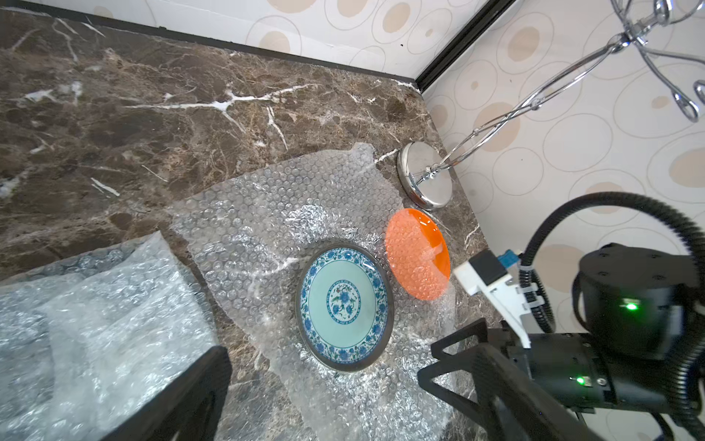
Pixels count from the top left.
<question>The orange plate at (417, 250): nearer than 9.6 inches to the end effector's fingertips? (yes/no)</question>
<answer>no</answer>
<question>how much left or right till im lined up with the bubble wrap at (101, 336)</question>
<answer>left: 7.5 inches</answer>
<question>Along the direction of approach, how far does the bubble wrap at (101, 336) lie ahead of the tips?</question>
<answer>2.7 inches</answer>
